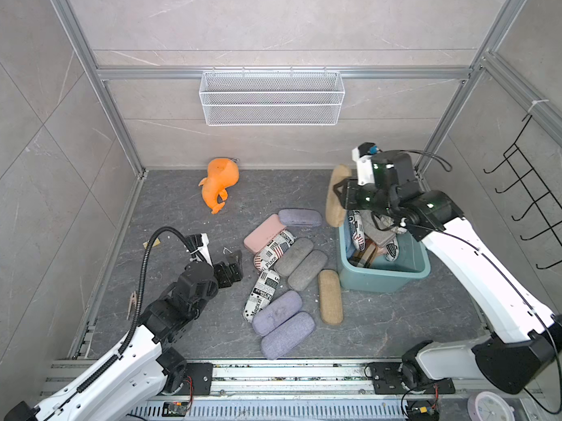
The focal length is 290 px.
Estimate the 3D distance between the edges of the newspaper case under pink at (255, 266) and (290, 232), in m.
0.16
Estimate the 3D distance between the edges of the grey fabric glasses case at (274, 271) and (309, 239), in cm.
15.9
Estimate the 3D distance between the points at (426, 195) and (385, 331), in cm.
49.0
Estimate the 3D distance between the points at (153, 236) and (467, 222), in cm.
55.2
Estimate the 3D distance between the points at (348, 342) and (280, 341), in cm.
19.2
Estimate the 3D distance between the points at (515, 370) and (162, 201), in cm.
105.7
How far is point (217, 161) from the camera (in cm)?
114.7
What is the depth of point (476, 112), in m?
0.95
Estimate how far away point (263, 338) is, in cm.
79.5
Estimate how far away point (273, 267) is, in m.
0.93
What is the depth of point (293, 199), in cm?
113.5
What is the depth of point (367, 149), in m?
0.64
